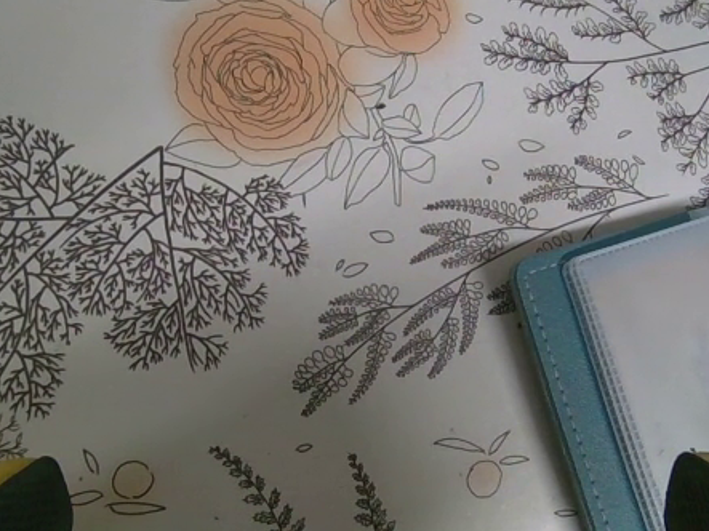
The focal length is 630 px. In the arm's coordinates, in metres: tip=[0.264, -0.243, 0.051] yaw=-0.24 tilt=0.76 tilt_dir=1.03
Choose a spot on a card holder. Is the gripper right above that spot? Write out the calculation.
Card holder: pixel (687, 352)
Spot straight below the gripper: (318, 469)
Offset right in the picture ≈ 0.086 m
Offset up in the picture ≈ 0.024 m
Picture right, in the arm's axes = (cos(yaw), sin(yaw)) = (cos(-0.24), sin(-0.24)) = (0.971, -0.238)
Picture up, in the arm's axes = (-sin(yaw), cos(yaw)) = (0.238, 0.971)
Move = offset right · picture right + offset up · picture up = 0.086 · (0.971, -0.238) + 0.024 · (0.238, 0.971) = (0.089, 0.003) m
Target = tip + move = (0.264, -0.243) + (0.089, 0.003) = (0.353, -0.240) m
Distance to move = √(0.089² + 0.003²) = 0.089 m
Lined up (within 0.02 m)? 0.089 ≥ 0.02, so no
